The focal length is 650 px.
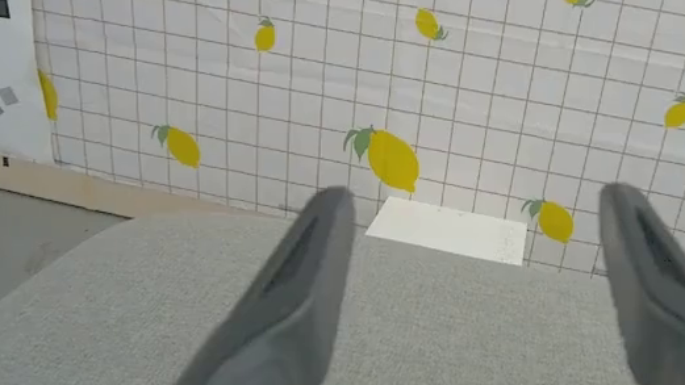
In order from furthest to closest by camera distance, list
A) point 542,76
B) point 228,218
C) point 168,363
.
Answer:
point 542,76, point 228,218, point 168,363

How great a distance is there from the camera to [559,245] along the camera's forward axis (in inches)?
37.85

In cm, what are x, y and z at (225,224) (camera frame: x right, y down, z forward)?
(-8.7, 2.3, 51.2)

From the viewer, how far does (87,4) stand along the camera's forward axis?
3.424 ft

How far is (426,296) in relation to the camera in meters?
0.421

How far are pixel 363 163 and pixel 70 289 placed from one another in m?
0.630

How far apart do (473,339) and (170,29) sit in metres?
0.795

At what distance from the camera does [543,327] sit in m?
0.390

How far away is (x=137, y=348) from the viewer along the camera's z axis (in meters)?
0.368

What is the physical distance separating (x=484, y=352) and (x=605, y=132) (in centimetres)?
60.6

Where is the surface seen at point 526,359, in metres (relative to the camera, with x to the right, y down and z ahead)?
(0.105, 0.095, 0.363)

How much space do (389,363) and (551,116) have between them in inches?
24.65

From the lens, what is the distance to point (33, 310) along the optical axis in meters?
0.400

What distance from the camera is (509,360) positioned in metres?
0.360

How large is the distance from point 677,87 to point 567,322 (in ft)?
1.859

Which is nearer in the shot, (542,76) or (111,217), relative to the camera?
(542,76)

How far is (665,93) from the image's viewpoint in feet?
2.690

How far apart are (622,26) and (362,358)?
64.9 centimetres

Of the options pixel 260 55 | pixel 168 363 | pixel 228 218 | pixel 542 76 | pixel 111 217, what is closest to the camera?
pixel 168 363

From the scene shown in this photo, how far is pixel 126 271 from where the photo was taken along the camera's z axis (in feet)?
1.450

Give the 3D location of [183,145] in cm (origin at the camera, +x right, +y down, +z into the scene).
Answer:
(-25.4, -8.0, 110.0)

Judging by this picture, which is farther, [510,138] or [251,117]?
[251,117]

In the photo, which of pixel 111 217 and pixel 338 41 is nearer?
pixel 338 41
